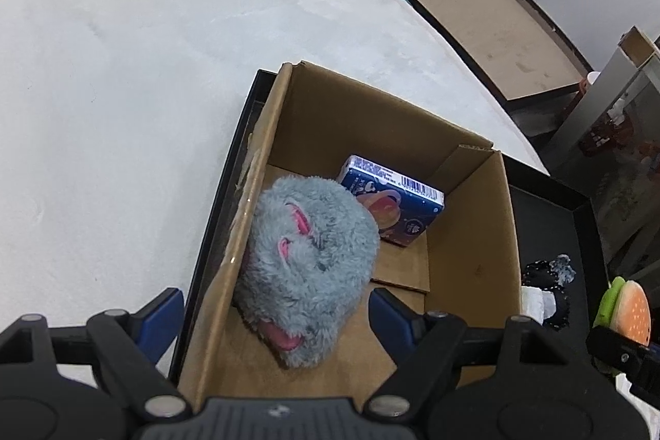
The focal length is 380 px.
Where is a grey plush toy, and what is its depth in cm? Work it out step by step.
Pixel: (309, 258)
Opposite edges: (282, 361), (328, 180)
Apparent span = √((328 − 282)² + (361 − 180)²) = 187 px
Real span ≈ 9.6 cm
Distance = focal length × real span ÷ apparent span = 380 × 9.6 ÷ 187 = 19.5 cm
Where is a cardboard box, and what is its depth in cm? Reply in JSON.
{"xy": [460, 267], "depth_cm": 21.6}
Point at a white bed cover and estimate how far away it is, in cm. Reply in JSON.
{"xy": [55, 114], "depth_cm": 26.4}
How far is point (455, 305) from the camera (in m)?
0.211
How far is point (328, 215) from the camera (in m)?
0.191
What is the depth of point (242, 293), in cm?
18.4
